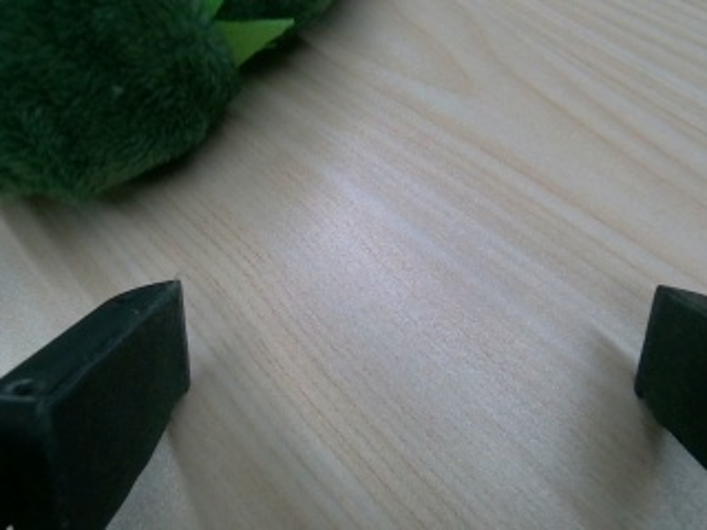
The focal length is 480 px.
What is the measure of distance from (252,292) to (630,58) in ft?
0.425

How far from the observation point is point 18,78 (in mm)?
90

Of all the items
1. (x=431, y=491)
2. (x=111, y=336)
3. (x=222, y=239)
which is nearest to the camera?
(x=111, y=336)

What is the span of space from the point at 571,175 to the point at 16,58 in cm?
12.3

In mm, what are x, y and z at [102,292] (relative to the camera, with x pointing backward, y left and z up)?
(-109, 56, -6)

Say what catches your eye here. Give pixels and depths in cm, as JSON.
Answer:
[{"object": "plush toy", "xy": [38, 89], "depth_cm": 9.2}]

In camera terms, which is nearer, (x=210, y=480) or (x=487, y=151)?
(x=210, y=480)

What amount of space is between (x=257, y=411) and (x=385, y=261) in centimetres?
4.3

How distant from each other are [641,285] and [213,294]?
9.7cm

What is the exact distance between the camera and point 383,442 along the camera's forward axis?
93mm

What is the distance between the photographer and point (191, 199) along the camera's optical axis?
120mm

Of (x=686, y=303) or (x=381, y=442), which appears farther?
(x=381, y=442)

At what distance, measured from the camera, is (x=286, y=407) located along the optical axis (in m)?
0.096

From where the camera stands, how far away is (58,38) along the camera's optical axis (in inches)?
3.61

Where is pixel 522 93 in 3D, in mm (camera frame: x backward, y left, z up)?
(-135, -48, 49)

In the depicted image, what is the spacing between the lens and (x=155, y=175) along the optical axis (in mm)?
124

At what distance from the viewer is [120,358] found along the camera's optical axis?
0.213ft

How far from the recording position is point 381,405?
3.79 inches
